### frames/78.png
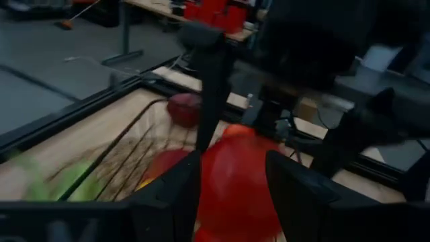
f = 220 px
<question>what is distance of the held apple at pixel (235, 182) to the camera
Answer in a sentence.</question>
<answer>The held apple at pixel (235, 182) sits 0.139 m from the camera.</answer>
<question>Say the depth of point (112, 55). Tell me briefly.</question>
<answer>The distance between the lens and point (112, 55) is 3.126 m.</answer>
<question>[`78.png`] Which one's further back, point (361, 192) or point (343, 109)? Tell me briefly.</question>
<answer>For point (361, 192) versus point (343, 109), the deeper object is point (361, 192).</answer>
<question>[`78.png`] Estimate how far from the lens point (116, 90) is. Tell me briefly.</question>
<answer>Point (116, 90) sits 0.548 m from the camera.</answer>
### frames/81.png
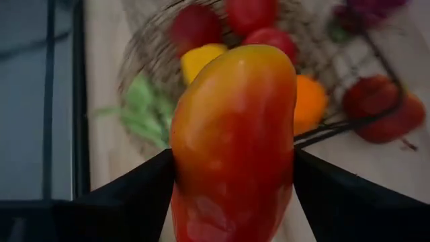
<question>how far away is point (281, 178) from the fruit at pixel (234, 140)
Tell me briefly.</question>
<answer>Straight-line distance, the fruit at pixel (234, 140) to point (281, 178): 0.028 m.</answer>
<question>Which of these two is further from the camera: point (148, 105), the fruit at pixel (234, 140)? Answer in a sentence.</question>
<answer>Measured from the camera, the farther of point (148, 105) and the fruit at pixel (234, 140) is point (148, 105).</answer>
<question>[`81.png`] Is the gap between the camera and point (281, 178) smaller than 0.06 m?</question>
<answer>nope</answer>
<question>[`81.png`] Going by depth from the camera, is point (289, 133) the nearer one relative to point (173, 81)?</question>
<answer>yep</answer>
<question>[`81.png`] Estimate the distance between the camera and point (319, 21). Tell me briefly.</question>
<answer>The picture puts point (319, 21) at a depth of 0.356 m.</answer>
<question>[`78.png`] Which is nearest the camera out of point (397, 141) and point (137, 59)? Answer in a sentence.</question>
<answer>Comparing point (397, 141) and point (137, 59), the smaller distance from the camera belongs to point (397, 141).</answer>
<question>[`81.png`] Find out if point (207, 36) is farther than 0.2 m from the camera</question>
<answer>yep</answer>
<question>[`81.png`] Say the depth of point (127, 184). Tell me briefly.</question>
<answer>Point (127, 184) sits 0.068 m from the camera.</answer>
